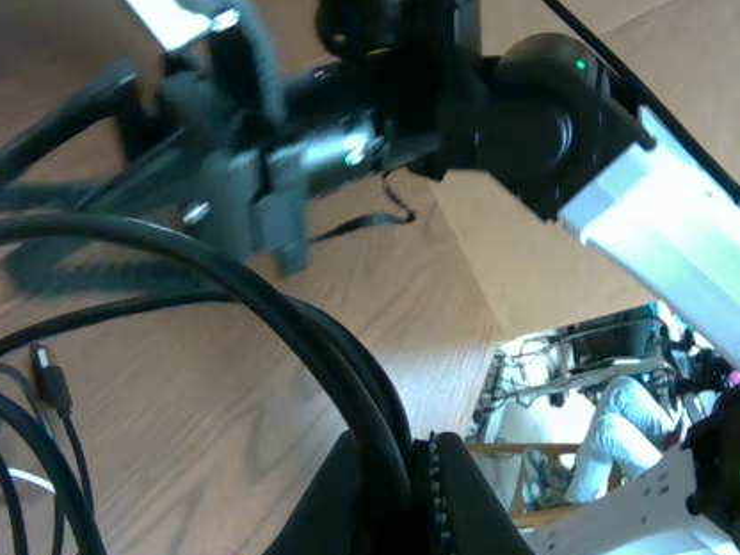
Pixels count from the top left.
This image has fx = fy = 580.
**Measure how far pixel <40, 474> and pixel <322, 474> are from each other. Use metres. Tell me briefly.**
The vector from pixel <40, 474> to pixel <322, 474> has a length of 0.351 m.

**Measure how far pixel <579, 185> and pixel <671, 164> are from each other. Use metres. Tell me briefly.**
The vector from pixel <579, 185> to pixel <671, 164> has a length of 0.041 m.

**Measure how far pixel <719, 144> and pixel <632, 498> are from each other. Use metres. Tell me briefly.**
The vector from pixel <719, 144> to pixel <632, 498> has a length of 0.565 m.

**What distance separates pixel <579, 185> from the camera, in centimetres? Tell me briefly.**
Pixel <579, 185> appears at a camera distance of 24.3 cm.

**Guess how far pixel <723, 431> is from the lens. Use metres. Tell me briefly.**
The distance from the camera to pixel <723, 431> is 0.333 m.

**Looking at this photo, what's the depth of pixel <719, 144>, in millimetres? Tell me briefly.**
From the viewpoint of this photo, pixel <719, 144> is 736 mm away.

